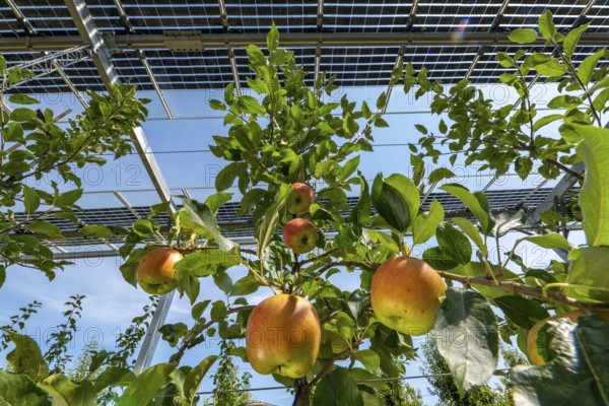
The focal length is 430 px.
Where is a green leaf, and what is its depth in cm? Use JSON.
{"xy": [467, 337], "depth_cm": 35.4}
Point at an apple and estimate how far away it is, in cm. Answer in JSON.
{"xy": [283, 336], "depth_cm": 47.8}
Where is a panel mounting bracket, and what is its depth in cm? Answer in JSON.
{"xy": [183, 41], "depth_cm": 233.2}
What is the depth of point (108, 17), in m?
2.297
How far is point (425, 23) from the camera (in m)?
2.446
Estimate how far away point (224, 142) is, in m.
0.867
